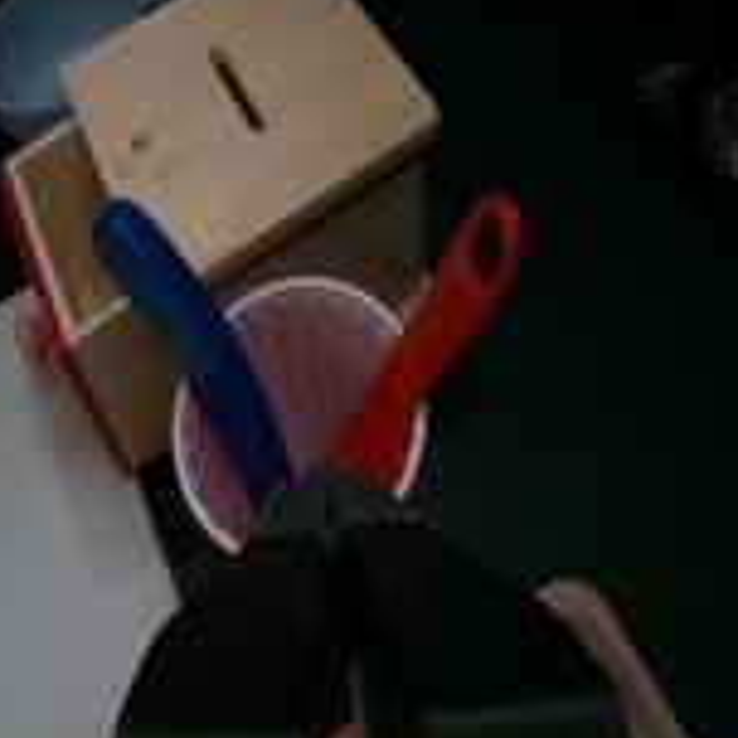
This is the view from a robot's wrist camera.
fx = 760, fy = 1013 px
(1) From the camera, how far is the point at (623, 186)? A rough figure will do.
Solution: 0.48 m.
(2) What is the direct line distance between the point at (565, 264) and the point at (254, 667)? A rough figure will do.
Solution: About 0.41 m apart.
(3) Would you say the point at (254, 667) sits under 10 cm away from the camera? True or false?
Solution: True
